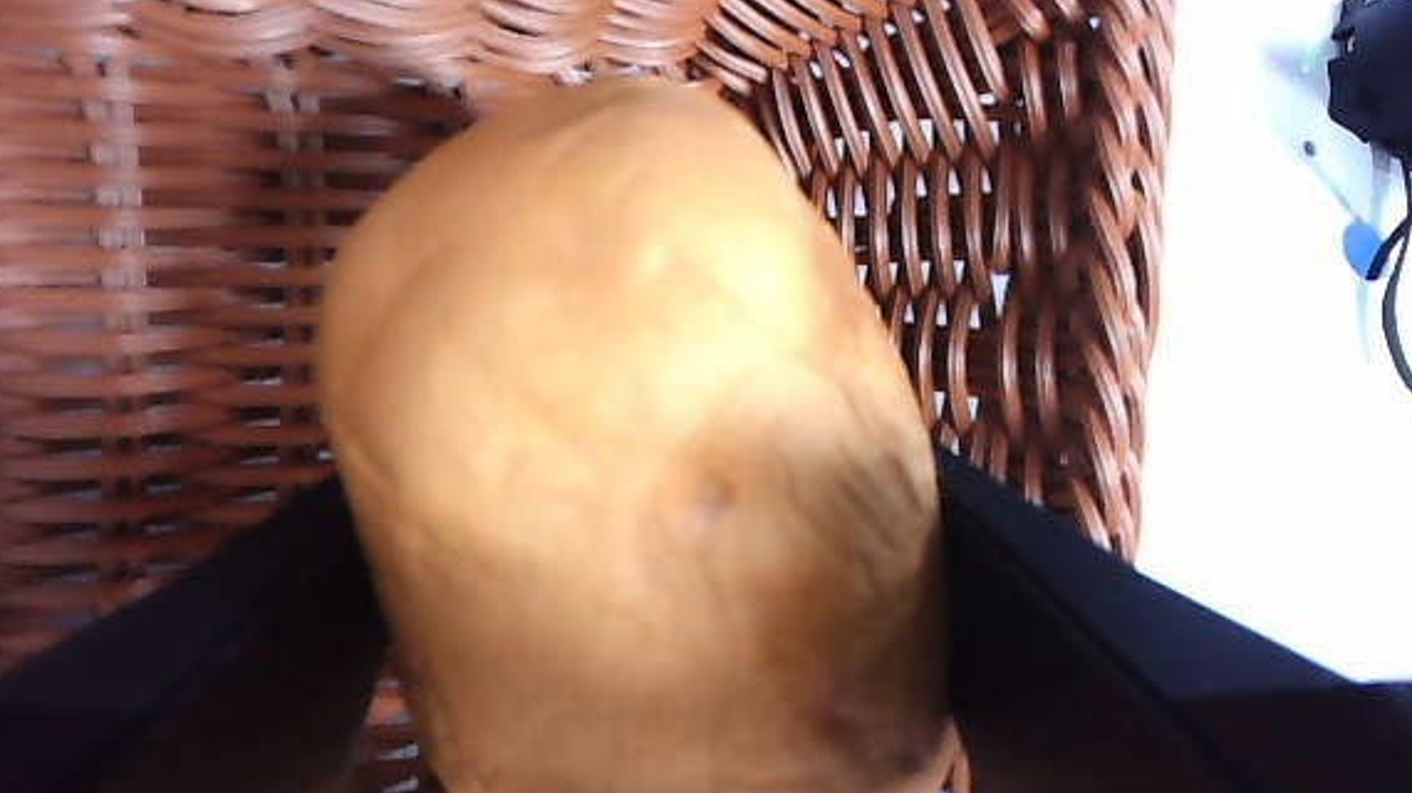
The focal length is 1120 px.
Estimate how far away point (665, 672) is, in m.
0.09
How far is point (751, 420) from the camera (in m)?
0.09
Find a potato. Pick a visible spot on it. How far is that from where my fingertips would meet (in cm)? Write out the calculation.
Where the fingertips would meet: pixel (655, 474), depth ≈ 13.3 cm
Potato: pixel (632, 454), depth ≈ 9.0 cm
Forward = object depth - fingertip depth = 9.0 - 13.3 = -4.3 cm
Right of the fingertips ≈ -0.2 cm
Down from the fingertips ≈ -1.0 cm
Straight-line distance = √(forward² + right² + down²) = √((-4.3)² + (-0.2)² + (-1.0)²) = 4.4 cm
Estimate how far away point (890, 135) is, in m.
0.20
